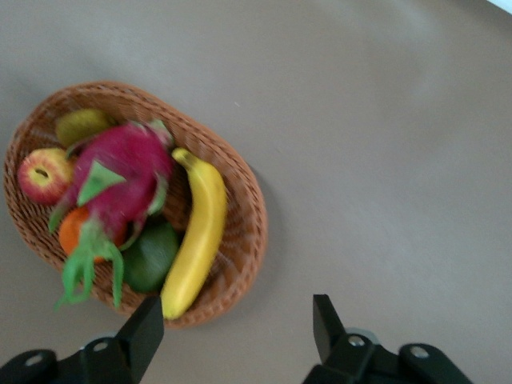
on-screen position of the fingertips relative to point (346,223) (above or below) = below
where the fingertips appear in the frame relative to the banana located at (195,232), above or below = below
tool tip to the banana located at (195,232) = 210 mm
